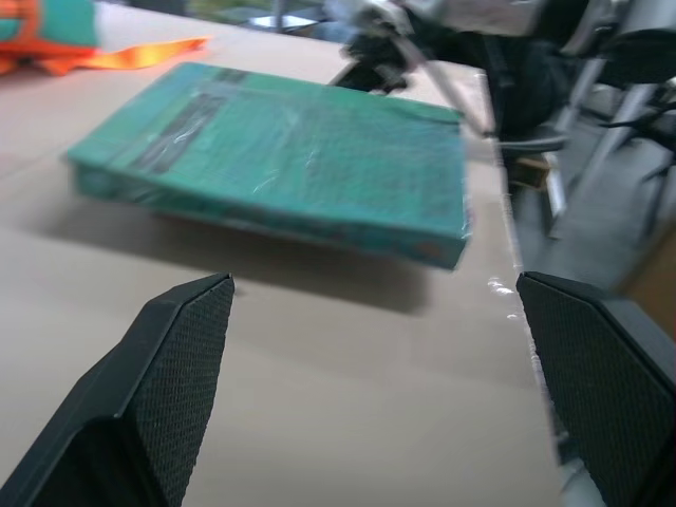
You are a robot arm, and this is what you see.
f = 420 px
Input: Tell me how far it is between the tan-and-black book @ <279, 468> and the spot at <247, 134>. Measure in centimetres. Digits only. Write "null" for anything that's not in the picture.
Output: null
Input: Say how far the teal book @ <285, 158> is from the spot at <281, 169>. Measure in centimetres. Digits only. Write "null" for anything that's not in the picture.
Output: 1.2
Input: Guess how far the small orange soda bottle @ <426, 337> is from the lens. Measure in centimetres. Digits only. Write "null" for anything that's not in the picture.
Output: null
